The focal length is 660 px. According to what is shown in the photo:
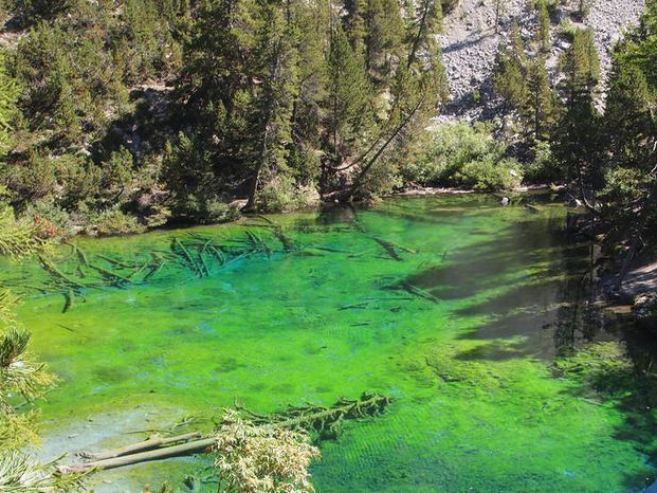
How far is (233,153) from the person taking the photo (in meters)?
44.0

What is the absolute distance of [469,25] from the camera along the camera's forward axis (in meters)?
69.0

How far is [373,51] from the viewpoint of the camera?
5828 cm

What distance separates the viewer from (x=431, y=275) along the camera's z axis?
2691 cm

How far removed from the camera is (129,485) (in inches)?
495

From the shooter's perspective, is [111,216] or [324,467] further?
[111,216]

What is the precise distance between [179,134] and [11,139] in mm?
38017

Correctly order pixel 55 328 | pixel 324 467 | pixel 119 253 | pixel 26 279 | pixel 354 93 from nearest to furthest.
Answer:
pixel 324 467 → pixel 55 328 → pixel 26 279 → pixel 119 253 → pixel 354 93

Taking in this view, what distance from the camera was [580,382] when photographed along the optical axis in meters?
16.6

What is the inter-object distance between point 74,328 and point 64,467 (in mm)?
10580

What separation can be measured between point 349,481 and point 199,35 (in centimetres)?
3730

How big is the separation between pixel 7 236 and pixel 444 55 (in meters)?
63.7

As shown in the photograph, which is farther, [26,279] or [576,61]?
[576,61]

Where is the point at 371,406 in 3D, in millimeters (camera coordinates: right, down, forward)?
(1050, 3849, 15530)

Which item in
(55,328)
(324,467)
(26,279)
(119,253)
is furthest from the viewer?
(119,253)

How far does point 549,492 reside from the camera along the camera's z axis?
1192cm

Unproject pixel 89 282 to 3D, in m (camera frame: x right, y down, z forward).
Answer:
(-9.28, 1.46, 26.39)

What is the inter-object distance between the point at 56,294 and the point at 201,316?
5.93 m

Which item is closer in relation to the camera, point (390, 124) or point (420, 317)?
point (420, 317)

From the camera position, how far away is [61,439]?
14021mm

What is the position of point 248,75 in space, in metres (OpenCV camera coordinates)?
(-5.14, -11.07, 43.79)

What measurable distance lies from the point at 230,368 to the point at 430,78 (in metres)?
35.5

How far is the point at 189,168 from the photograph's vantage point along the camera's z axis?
41.0 metres
